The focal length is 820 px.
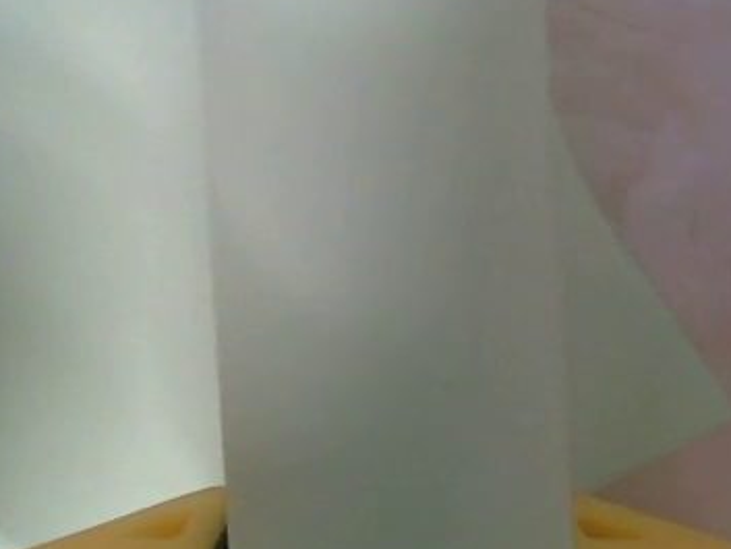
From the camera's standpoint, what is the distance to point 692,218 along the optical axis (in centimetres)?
9.3

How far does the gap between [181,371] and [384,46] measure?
0.251ft

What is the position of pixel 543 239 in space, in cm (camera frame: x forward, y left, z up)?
(6.9, -1.5, 0.3)

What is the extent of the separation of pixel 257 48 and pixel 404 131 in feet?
0.045

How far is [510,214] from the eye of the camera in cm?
6.6

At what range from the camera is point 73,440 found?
0.136 m

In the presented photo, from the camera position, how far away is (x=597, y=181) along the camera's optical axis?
0.316 ft

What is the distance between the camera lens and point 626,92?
0.093 m

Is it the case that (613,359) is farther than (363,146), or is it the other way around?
(613,359)

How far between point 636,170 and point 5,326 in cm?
10.5

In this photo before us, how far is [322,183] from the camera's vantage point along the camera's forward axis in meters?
0.064

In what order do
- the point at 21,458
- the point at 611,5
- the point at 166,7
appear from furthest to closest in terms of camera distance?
1. the point at 21,458
2. the point at 166,7
3. the point at 611,5

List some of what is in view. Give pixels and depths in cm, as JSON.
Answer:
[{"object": "paper", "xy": [379, 230], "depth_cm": 6.4}]

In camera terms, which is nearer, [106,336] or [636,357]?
[636,357]

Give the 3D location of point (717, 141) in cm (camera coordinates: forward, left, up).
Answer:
(9.0, -4.0, 1.5)

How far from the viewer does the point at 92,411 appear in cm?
13.3

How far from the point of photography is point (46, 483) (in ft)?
0.458
